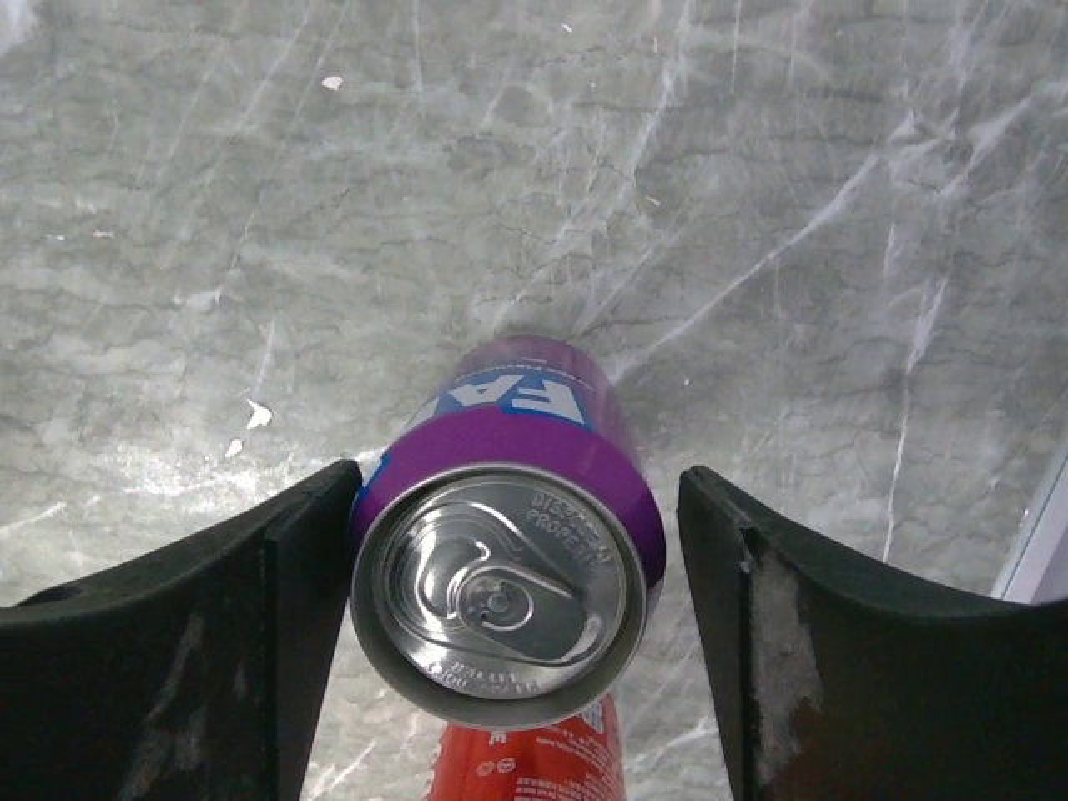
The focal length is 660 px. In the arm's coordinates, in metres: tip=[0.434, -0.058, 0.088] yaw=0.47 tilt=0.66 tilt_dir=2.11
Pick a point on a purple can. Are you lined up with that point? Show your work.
Purple can: at (509, 529)
Spot straight below the gripper: (532, 469)
Error right in the image ≈ -0.002 m
Error up in the image ≈ 0.001 m
Image right, in the arm's axes = (cos(yaw), sin(yaw)) = (cos(0.47), sin(0.47)) = (0.892, 0.453)
Image up, in the arm's axes = (-sin(yaw), cos(yaw)) = (-0.453, 0.892)
Move = error right × image right + error up × image up = -0.002 × (0.892, 0.453) + 0.001 × (-0.453, 0.892) = (-0.002, 0.000) m
New position = tip + move = (0.434, -0.058) + (-0.002, 0.000) = (0.432, -0.058) m
Length of the move = √((-0.002)² + 0.000²) = 0.002 m
Lined up (within 0.02 m)? 0.002 < 0.02, so yes
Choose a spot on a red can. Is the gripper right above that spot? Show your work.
Red can: at (569, 760)
Spot straight below the gripper: (532, 469)
Error right in the image ≈ 0.009 m
Error up in the image ≈ -0.098 m
Image right, in the arm's axes = (cos(yaw), sin(yaw)) = (cos(0.47), sin(0.47)) = (0.892, 0.453)
Image up, in the arm's axes = (-sin(yaw), cos(yaw)) = (-0.453, 0.892)
Move = error right × image right + error up × image up = 0.009 × (0.892, 0.453) + (-0.098) × (-0.453, 0.892) = (0.052, -0.083) m
New position = tip + move = (0.434, -0.058) + (0.052, -0.083) = (0.486, -0.141) m
Length of the move = √(0.052² + (-0.083)²) = 0.098 m
Lined up (within 0.02 m)? 0.098 ≥ 0.02, so no
